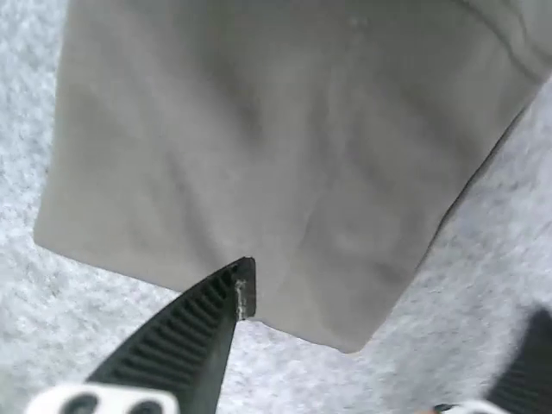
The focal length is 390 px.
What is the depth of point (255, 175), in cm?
17.1
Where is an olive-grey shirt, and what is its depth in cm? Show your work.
Location: (276, 139)
Endpoints: (49, 176), (470, 176)
Size in the image = 470 − 49 = 421 px
Physical size ≈ 18.4 cm
Distance = focal length × physical size / size in the image = 390 × 18.4 / 421 = 17.0 cm
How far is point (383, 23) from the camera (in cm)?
14.1
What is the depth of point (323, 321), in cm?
21.4
